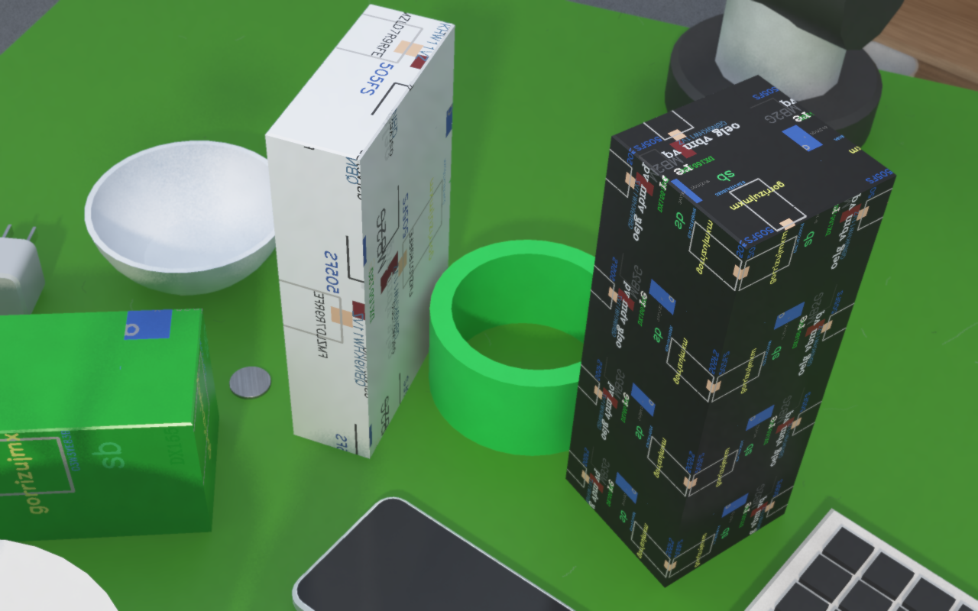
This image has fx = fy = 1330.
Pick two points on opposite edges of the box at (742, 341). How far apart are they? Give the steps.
True size ≈ 10.0 cm
Opposite edges: (590, 291), (830, 370)
Size in pixels = √((830 - 590)² + (370 - 291)²) = 253 px
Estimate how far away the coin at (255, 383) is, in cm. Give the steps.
True size ≈ 2.0 cm
Opposite edges: (229, 383), (270, 383)
Size in pixels = 270 - 229 = 41 px
Depth = focal length · true size / size in pixels = 1330 · 2.0 / 41 = 64.9 cm
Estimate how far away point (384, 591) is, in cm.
55.2
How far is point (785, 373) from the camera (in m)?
0.506
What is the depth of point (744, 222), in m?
0.438
